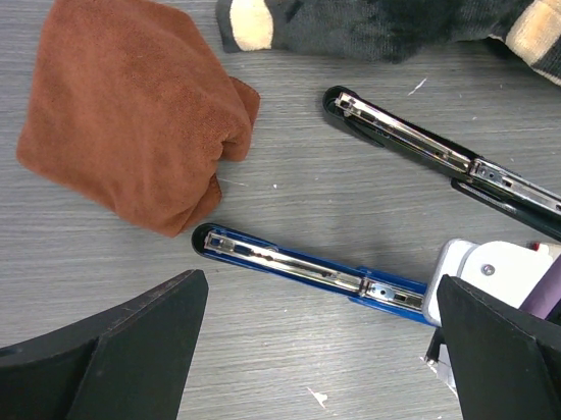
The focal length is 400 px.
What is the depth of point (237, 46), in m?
0.33
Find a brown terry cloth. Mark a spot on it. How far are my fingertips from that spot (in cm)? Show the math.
Where the fingertips would meet: pixel (320, 279), depth ≈ 14.9 cm
Brown terry cloth: pixel (137, 110), depth ≈ 25.6 cm
Ahead = object depth − fingertip depth = 25.6 − 14.9 = 10.7 cm
Right of the fingertips ≈ -12.0 cm
Down from the fingertips ≈ -9.6 cm
Distance = √(ahead² + right² + down²) = √(10.7² + (-12.0)² + (-9.6)²) = 18.7 cm
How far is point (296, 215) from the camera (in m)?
0.35
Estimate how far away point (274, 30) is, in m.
0.31
